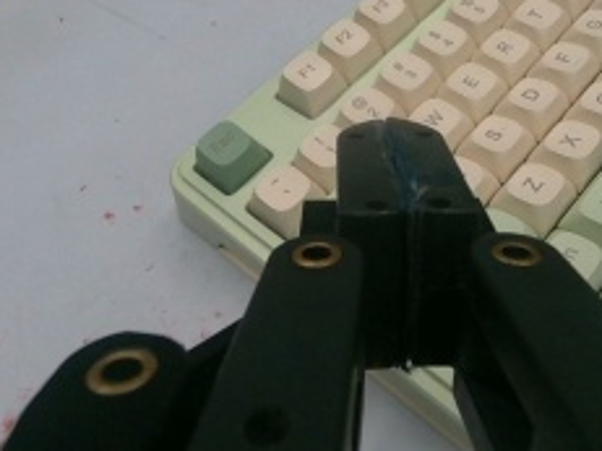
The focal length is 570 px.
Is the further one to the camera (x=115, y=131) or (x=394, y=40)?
(x=115, y=131)

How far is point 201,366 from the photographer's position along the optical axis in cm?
6.8

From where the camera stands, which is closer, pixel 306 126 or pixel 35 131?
pixel 306 126

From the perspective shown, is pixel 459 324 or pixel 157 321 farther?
pixel 157 321

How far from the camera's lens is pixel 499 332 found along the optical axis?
0.07m

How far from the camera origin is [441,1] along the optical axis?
0.660ft

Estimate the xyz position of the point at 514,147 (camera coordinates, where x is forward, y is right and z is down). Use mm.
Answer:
(156, 61, -22)

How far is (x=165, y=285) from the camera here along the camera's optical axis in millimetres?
203

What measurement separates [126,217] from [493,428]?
0.18 metres

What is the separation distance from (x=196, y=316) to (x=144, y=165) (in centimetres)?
8.1

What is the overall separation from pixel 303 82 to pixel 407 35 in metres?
0.04

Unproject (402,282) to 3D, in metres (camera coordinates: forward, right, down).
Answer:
(0.087, 0.016, 0.009)

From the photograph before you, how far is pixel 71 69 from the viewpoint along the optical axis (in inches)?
11.86

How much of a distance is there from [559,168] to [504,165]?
1.5 cm

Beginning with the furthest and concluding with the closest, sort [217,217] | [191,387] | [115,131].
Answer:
[115,131] → [217,217] → [191,387]

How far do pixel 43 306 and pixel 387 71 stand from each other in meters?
0.15

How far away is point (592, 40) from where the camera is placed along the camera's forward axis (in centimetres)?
17.0

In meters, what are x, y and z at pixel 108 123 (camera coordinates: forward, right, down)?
(0.266, -0.087, -0.047)

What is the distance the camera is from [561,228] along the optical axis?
142mm

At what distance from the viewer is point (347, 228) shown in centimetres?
8.5

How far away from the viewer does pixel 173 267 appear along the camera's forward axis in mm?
207

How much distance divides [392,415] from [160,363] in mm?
104

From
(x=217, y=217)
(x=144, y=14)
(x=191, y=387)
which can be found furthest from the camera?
(x=144, y=14)
